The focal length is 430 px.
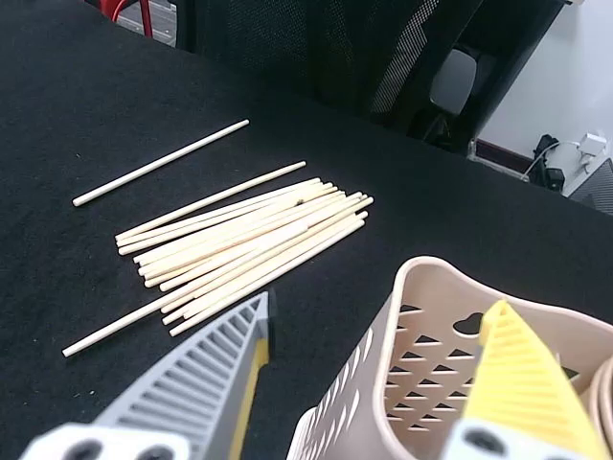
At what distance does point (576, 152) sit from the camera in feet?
4.970

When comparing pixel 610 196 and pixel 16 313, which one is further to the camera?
pixel 610 196

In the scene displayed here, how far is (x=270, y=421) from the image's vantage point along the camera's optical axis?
281 mm

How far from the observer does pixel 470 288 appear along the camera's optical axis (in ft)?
0.503

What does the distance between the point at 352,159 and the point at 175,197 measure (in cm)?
20.2

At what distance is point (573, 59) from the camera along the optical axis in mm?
1378

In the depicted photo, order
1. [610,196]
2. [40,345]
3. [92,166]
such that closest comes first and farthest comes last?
[40,345]
[92,166]
[610,196]

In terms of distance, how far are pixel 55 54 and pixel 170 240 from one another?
31.3cm

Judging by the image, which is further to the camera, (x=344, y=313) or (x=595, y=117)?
(x=595, y=117)

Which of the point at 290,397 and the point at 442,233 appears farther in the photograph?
the point at 442,233

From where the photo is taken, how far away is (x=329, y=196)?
43.6cm

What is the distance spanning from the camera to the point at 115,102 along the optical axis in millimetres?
473

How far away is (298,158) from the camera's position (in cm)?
47.1

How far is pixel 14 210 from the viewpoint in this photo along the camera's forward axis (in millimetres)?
351

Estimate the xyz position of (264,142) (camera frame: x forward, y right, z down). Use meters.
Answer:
(0.477, -0.045, -0.096)

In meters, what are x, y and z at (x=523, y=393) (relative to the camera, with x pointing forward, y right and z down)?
(0.095, 0.048, 0.036)

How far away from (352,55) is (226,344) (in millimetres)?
593

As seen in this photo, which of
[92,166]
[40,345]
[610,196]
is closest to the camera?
[40,345]

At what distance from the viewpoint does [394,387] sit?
202mm

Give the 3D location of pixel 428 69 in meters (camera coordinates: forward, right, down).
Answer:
(0.643, 0.182, -0.237)

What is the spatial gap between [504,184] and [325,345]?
0.320m

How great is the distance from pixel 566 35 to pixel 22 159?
5.051 feet

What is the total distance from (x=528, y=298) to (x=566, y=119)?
1.379 meters
